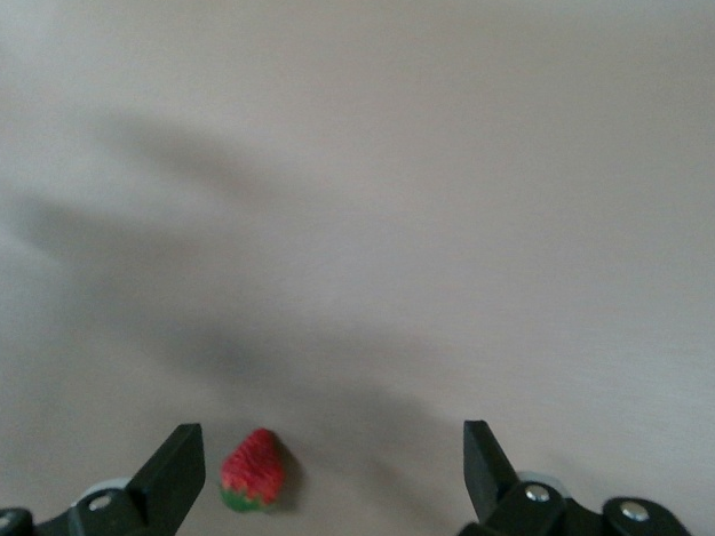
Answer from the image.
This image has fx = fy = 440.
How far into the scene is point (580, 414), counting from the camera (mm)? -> 199
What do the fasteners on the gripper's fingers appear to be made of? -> Shiny metal
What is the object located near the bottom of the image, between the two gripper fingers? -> The object between the two gripper fingers is a strawberry.
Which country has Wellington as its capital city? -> Wellington is the capital city of New Zealand.
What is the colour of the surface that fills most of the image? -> Pale grey
